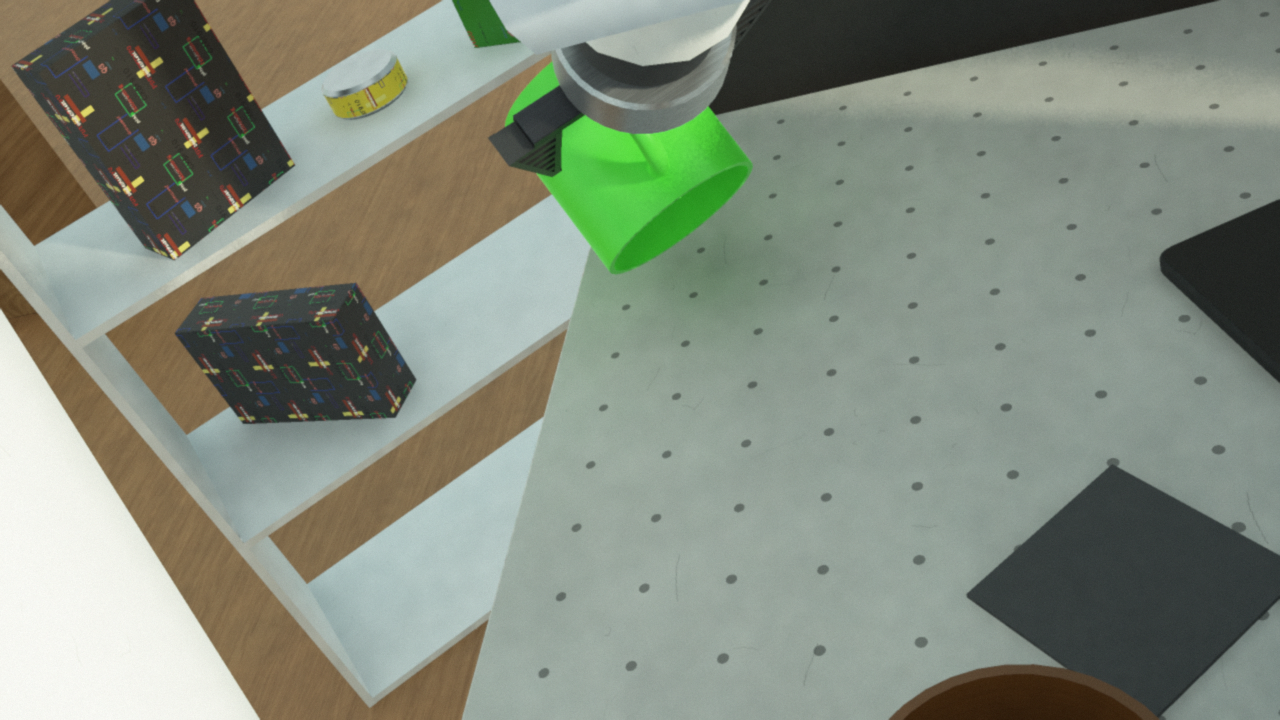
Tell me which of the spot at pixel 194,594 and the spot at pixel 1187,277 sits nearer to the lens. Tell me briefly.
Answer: The nearer one is the spot at pixel 1187,277.
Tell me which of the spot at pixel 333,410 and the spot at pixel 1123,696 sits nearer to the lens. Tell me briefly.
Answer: The nearer one is the spot at pixel 1123,696.
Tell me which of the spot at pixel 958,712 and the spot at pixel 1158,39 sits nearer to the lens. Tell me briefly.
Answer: The nearer one is the spot at pixel 958,712.
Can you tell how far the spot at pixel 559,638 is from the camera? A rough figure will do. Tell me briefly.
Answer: Estimated at 525 mm.
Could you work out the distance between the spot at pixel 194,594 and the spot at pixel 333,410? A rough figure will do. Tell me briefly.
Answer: Approximately 530 mm.
